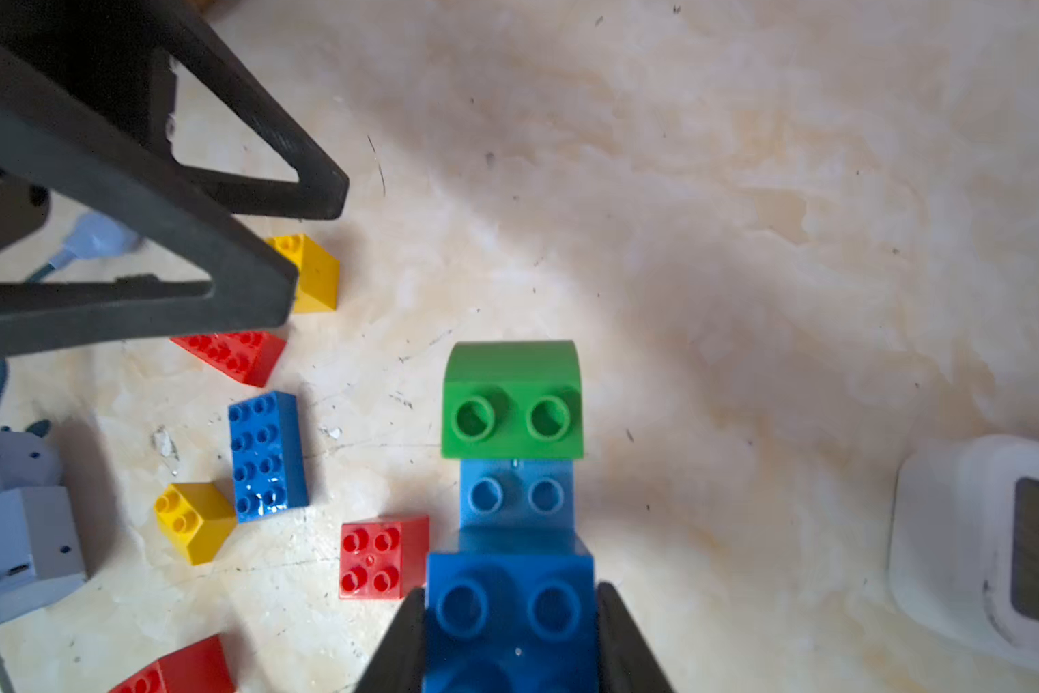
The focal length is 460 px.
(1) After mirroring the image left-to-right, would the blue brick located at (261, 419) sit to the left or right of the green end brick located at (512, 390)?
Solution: right
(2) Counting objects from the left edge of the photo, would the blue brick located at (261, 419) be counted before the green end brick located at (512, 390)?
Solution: yes
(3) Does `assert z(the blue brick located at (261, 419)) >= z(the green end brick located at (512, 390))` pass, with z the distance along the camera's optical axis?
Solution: yes
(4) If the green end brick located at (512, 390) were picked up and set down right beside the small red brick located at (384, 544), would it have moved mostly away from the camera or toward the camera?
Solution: away from the camera
